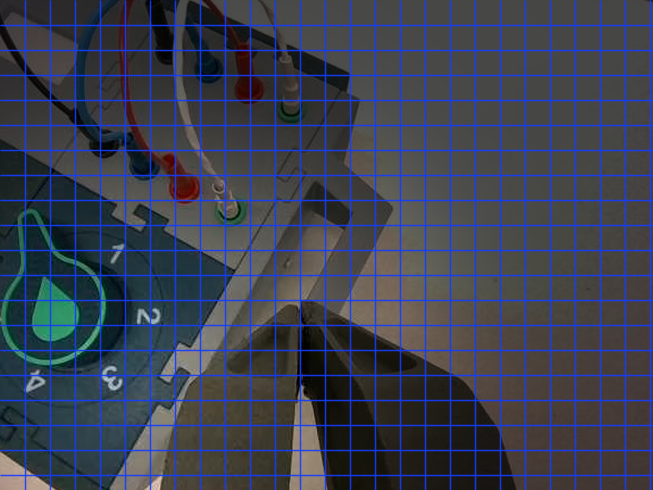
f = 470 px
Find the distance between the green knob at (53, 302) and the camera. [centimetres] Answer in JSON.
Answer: {"estimate_cm": 17.1}
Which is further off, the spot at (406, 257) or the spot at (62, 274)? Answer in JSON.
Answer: {"estimate": "spot at (406, 257)"}
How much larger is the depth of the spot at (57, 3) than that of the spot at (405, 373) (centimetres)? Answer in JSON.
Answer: {"estimate_cm": 13.5}
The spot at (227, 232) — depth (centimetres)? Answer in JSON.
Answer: {"estimate_cm": 20.4}
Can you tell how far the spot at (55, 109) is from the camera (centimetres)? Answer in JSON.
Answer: {"estimate_cm": 21.1}
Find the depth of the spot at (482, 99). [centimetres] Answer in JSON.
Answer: {"estimate_cm": 32.5}
